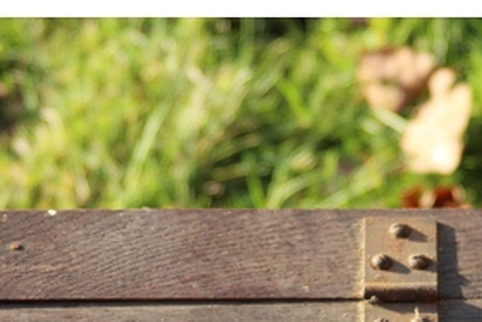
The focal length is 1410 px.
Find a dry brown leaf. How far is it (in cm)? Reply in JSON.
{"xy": [439, 126], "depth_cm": 66.5}
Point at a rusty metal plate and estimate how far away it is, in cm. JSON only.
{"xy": [400, 259], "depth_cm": 48.7}
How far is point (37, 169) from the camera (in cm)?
67.9
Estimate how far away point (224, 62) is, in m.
0.724
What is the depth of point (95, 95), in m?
0.700
